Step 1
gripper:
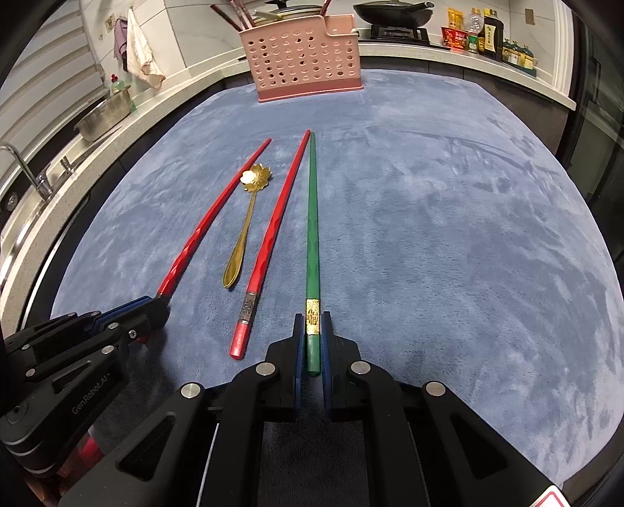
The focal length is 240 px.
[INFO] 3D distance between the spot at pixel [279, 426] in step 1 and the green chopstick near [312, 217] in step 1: 13.4 cm
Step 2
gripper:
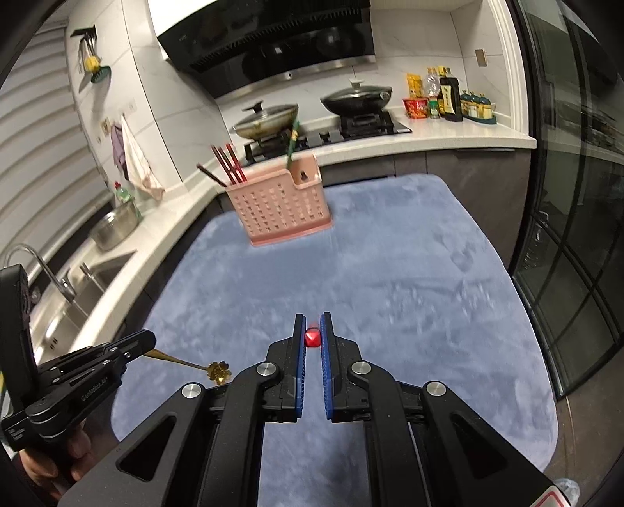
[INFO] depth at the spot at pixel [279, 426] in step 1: 9.9 cm
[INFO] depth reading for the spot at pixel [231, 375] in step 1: 11.9 cm
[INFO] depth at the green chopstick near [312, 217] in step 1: 16.9 cm
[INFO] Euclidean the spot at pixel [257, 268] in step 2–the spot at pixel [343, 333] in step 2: 22.8 cm
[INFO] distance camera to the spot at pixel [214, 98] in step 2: 104.3 cm
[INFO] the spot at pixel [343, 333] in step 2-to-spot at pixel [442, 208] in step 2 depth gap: 13.9 cm
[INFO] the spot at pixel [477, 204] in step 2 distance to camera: 80.9 cm
